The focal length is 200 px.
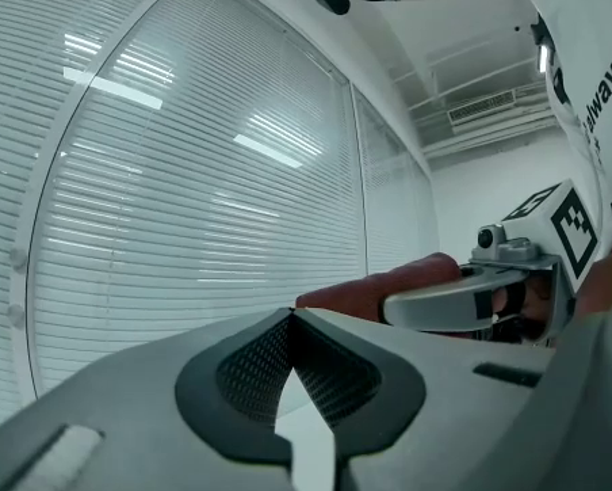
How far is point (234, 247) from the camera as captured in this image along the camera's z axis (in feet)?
1.747

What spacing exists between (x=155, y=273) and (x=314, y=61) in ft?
4.023

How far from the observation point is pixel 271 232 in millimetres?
619

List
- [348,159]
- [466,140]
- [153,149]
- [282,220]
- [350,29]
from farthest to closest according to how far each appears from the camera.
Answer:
[466,140] > [350,29] > [348,159] > [282,220] > [153,149]

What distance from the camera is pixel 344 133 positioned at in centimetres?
96.8

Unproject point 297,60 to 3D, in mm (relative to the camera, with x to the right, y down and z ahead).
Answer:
(-35, -890, 749)

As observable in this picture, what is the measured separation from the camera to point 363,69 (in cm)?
126.8

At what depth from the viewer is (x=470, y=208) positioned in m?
2.372

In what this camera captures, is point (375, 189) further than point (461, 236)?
No

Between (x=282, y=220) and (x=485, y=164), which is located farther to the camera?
(x=485, y=164)

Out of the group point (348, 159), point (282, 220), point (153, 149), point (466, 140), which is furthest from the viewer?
point (466, 140)

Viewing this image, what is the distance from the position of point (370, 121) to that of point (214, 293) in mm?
1412

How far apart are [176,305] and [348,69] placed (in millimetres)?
1597

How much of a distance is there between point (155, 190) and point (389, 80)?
2636 mm

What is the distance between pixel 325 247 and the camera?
31.31 inches

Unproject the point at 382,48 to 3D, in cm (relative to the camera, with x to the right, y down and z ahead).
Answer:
(90.4, -216.5, 158.9)

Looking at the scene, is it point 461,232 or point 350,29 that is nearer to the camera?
point 350,29

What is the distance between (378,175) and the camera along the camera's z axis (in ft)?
3.958

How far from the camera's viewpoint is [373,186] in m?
1.132

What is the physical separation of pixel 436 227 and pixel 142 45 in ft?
10.495

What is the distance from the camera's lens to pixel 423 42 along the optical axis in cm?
140.2

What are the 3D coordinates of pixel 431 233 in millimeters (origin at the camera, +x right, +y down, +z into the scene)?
(1487, -100, 2240)

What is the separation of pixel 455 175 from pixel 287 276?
3.097m
